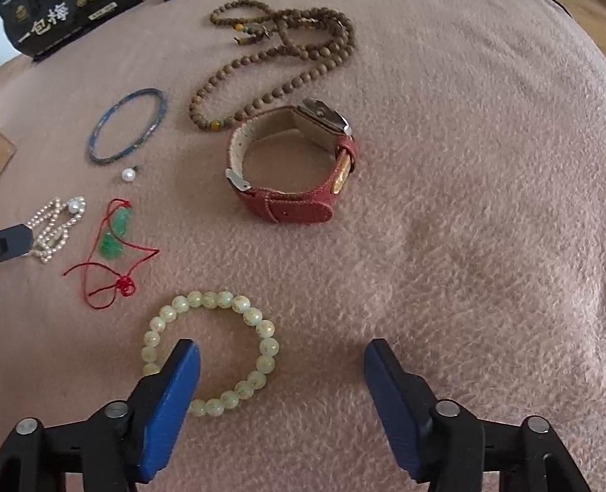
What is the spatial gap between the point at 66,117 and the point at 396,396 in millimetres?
333

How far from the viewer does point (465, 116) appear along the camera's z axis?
5.92 inches

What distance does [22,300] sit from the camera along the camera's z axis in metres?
0.164

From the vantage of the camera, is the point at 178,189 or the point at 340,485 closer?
the point at 340,485

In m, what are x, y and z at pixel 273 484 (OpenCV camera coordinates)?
(-0.010, 0.096, 0.106)

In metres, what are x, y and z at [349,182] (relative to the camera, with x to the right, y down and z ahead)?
(0.022, -0.029, 0.148)

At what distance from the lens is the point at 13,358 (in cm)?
15.0

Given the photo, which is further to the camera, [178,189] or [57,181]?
[57,181]

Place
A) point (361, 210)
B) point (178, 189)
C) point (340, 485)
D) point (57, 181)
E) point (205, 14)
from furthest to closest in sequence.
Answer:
point (205, 14)
point (57, 181)
point (178, 189)
point (361, 210)
point (340, 485)

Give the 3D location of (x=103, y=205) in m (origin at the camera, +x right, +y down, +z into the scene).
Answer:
(-0.123, -0.026, 0.175)

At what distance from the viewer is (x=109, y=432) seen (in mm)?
58

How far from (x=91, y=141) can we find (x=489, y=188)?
0.261m

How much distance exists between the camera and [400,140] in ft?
0.497

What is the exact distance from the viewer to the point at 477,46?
170mm

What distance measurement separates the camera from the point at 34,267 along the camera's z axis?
172mm

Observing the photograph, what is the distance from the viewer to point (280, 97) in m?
0.176

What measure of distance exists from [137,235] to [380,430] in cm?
15.0

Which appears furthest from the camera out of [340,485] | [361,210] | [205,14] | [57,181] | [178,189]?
[205,14]

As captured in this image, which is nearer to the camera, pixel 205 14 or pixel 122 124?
pixel 122 124

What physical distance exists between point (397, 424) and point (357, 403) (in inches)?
1.48

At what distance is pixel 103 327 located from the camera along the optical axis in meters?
0.145

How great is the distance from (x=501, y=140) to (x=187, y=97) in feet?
0.634
